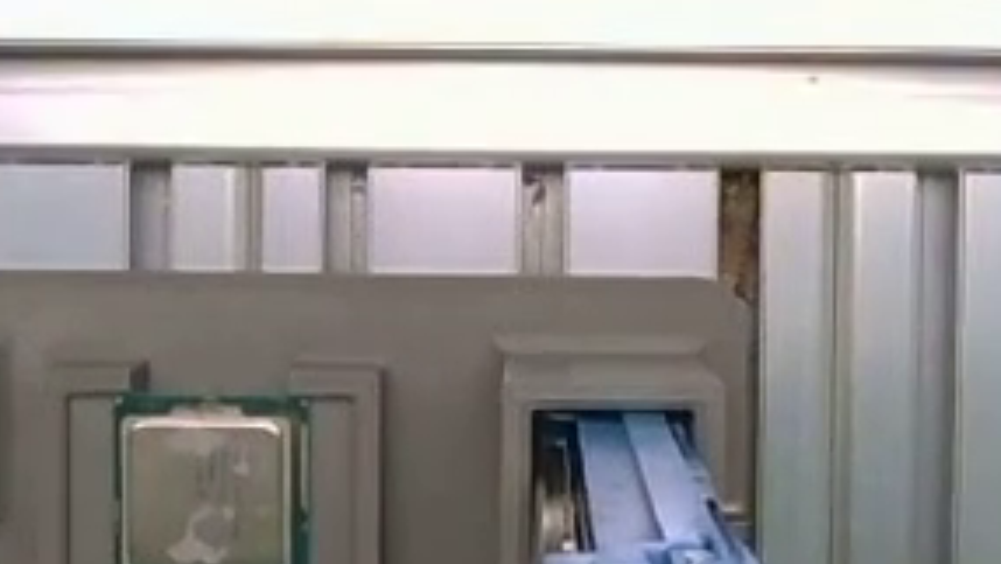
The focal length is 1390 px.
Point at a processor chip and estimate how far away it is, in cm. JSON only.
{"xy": [211, 509], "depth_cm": 26.1}
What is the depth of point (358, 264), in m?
0.280
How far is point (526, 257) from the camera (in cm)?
28.0
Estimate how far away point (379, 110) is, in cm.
28.0
